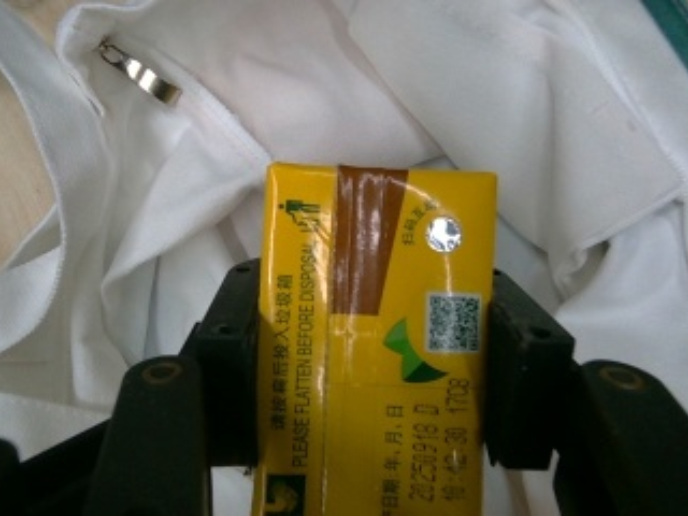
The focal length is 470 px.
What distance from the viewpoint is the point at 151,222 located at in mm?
168

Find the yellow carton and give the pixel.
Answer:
(375, 332)

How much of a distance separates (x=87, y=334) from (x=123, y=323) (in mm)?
21

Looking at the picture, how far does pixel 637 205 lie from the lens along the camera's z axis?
6.41 inches

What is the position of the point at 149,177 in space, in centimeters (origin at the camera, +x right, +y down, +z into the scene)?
(-7.9, -3.3, 18.5)

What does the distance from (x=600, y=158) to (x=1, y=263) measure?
9.69 inches

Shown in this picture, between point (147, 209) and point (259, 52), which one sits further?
point (259, 52)

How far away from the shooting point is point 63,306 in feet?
0.521

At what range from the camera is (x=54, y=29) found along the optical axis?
20.4 centimetres

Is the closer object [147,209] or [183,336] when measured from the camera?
[147,209]

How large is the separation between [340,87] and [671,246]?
14.0 cm

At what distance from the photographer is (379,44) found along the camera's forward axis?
0.195 m

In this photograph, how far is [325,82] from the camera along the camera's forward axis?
0.638 feet

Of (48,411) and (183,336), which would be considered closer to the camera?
(48,411)

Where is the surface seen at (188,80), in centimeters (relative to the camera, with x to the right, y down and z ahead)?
(-6.4, -7.3, 18.7)

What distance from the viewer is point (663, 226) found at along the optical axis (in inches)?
6.98

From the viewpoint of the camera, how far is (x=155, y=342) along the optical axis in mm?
201

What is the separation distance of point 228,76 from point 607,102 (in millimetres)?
143
